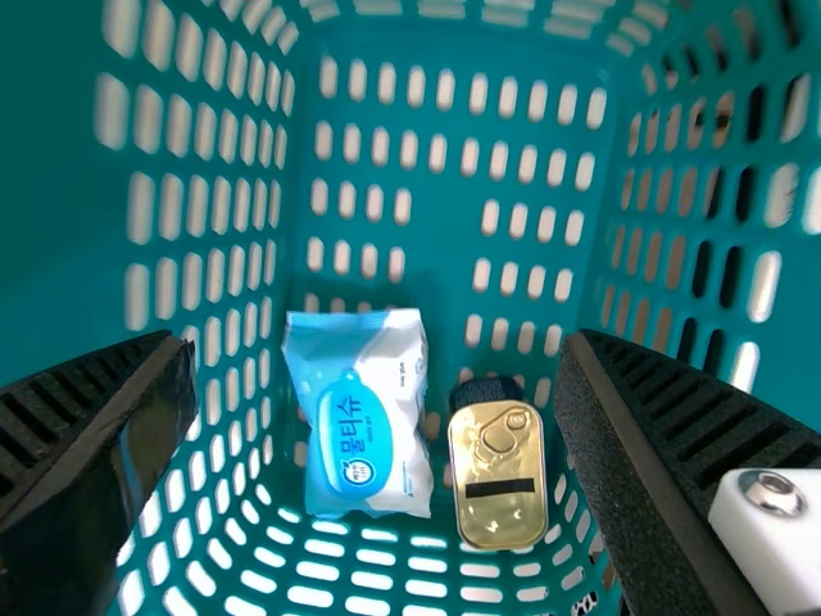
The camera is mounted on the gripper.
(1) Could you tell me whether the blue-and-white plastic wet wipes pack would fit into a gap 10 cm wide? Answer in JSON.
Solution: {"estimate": true}
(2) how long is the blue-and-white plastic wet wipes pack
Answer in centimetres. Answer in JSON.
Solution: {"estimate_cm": 12.2}
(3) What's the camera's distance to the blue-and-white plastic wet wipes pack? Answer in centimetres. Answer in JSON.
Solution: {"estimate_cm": 30.4}
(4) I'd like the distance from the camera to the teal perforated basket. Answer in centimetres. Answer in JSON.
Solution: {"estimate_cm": 32.8}
